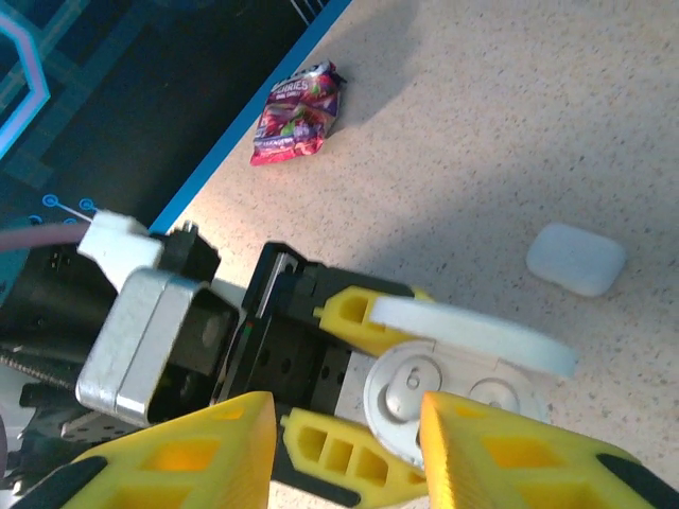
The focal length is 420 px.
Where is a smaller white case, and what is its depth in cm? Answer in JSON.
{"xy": [580, 260], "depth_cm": 29.0}
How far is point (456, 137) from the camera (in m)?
0.41
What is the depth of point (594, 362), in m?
0.28
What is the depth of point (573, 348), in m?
0.29
